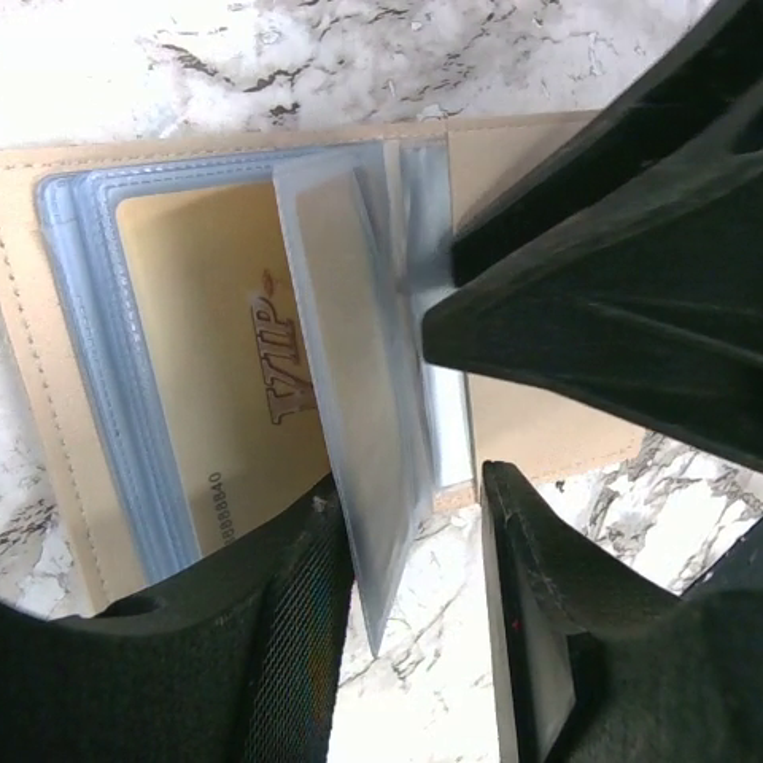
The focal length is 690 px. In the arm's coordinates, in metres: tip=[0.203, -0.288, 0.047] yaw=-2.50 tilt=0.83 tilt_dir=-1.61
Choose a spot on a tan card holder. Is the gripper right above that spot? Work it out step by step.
Tan card holder: at (202, 239)
Going straight down, the gripper lands at: (399, 463)
Error right in the picture ≈ -0.035 m
Error up in the picture ≈ 0.050 m
Picture right, in the arm's axes = (cos(yaw), sin(yaw)) = (cos(-2.50), sin(-2.50)) = (-0.801, -0.598)
Picture up, in the arm's axes = (-sin(yaw), cos(yaw)) = (0.598, -0.801)
Move = error right × picture right + error up × picture up = -0.035 × (-0.801, -0.598) + 0.050 × (0.598, -0.801) = (0.058, -0.019) m
Target = tip + move = (0.203, -0.288) + (0.058, -0.019) = (0.261, -0.307) m
Distance to move = √(0.058² + (-0.019)²) = 0.061 m
Lined up (within 0.02 m)? 0.061 ≥ 0.02, so no
